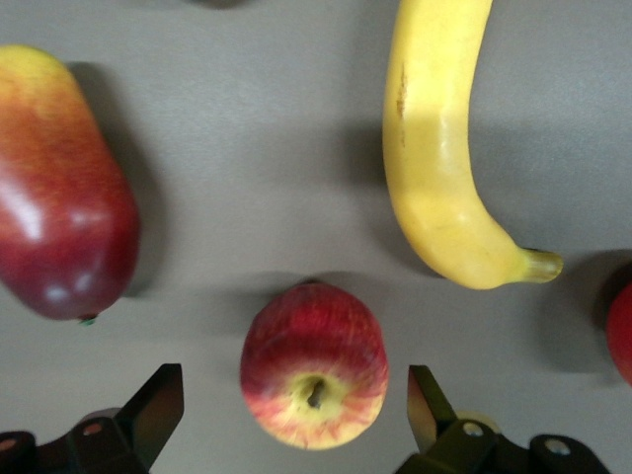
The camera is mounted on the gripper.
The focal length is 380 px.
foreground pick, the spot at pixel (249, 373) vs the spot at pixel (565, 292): spot at pixel (249, 373)
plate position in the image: not visible
